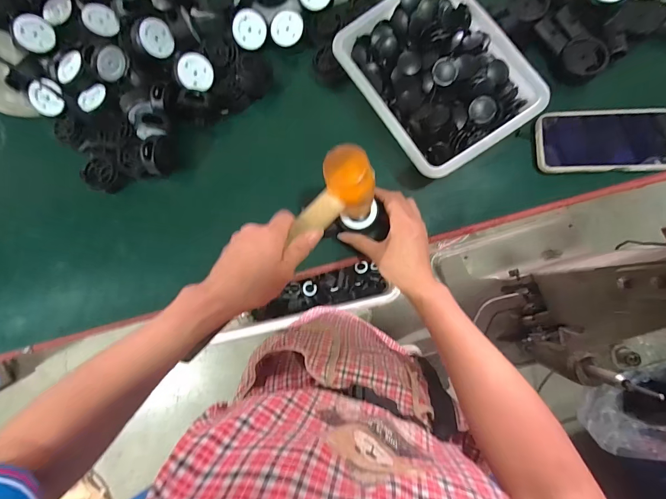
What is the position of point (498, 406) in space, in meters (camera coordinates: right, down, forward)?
(0.148, 0.140, 0.312)

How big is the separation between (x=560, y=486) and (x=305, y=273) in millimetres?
336

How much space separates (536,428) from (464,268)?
94.0 centimetres

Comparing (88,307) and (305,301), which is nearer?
(88,307)

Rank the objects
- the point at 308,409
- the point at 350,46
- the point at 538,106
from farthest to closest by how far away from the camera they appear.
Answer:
1. the point at 350,46
2. the point at 538,106
3. the point at 308,409

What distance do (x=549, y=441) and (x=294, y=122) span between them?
0.485 metres

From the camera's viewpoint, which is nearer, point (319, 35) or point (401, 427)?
point (401, 427)

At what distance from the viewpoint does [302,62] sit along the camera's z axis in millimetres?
513

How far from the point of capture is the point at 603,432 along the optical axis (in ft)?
1.568

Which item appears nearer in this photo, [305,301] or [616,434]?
[616,434]

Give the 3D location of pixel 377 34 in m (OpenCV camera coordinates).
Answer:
(0.059, -0.284, 0.453)

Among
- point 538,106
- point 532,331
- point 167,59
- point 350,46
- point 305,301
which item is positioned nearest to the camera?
point 538,106

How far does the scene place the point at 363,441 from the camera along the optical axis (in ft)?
0.832

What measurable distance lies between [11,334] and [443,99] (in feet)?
2.283

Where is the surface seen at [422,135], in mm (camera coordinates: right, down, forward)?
(115, -147, 442)

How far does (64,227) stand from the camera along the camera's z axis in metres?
0.509

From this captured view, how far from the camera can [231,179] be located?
1.785 feet

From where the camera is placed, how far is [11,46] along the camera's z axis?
54.3 centimetres

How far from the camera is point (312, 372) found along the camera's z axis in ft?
1.342

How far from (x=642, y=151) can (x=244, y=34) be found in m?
0.553

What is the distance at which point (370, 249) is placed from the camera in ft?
1.425

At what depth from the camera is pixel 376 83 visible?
44.2cm

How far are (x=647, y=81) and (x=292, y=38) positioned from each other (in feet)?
1.564
